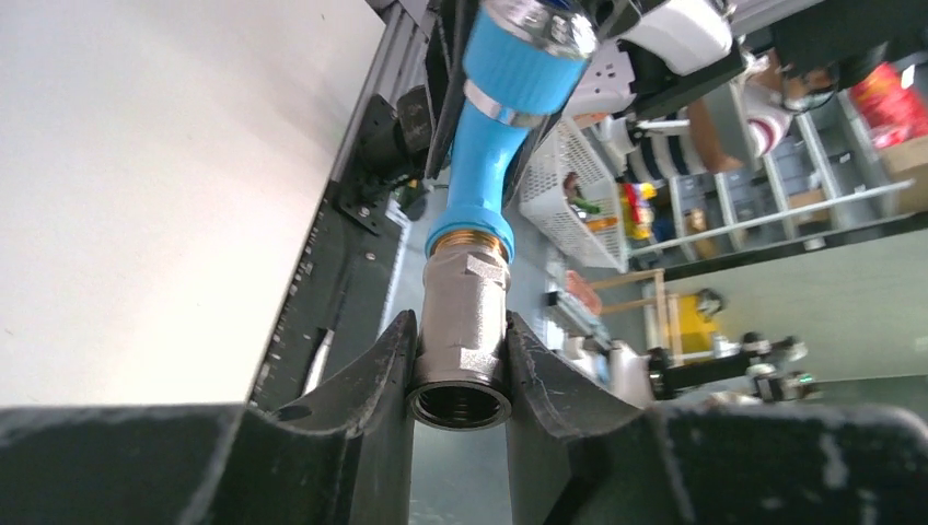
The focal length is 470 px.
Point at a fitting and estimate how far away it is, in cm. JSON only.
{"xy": [459, 385], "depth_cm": 10.9}
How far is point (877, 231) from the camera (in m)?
3.506
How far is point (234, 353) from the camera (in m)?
0.410
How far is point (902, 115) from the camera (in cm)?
331.4
